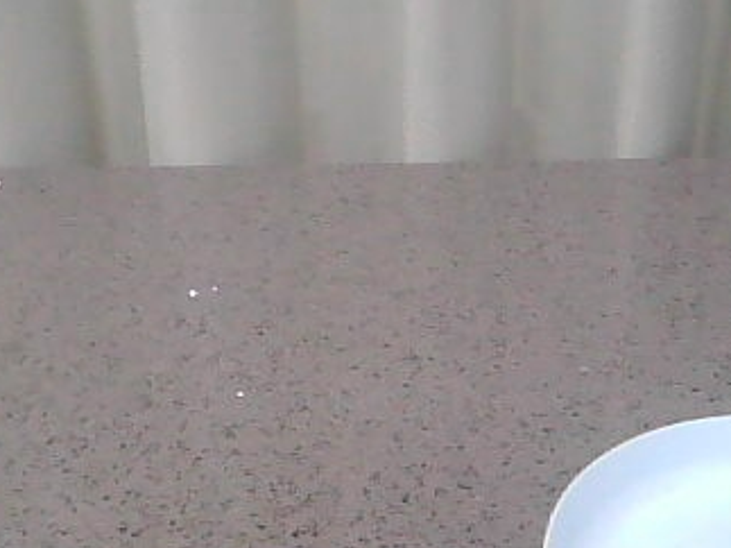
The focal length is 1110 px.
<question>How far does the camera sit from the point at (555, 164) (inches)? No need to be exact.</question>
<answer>~28 inches</answer>
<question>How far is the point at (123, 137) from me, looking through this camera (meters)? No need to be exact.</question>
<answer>~0.76 meters</answer>
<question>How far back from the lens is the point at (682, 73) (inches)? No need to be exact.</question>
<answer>~28 inches</answer>
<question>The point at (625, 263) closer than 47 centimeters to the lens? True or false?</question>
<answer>false</answer>
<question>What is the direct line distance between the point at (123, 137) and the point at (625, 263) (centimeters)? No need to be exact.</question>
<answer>~36 centimeters</answer>
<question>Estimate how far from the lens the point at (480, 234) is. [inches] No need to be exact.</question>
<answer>~25 inches</answer>
